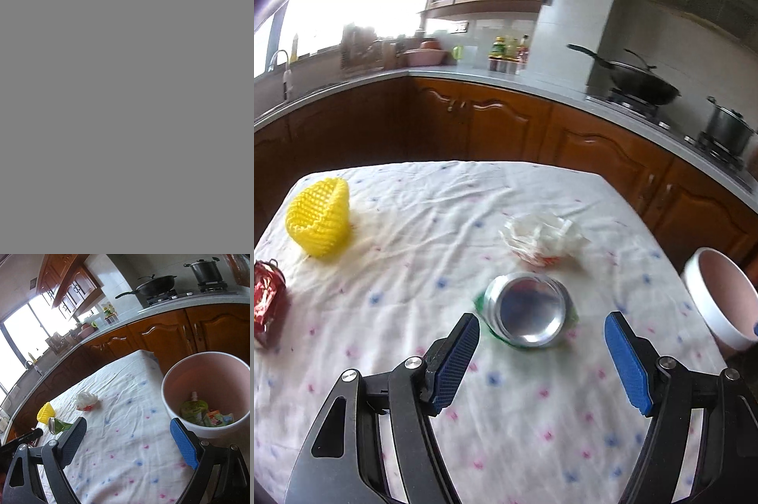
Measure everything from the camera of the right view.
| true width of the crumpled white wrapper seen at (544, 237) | 8.0 centimeters |
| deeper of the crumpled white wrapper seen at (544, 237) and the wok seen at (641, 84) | the wok |
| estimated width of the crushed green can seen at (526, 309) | 5.7 centimeters |
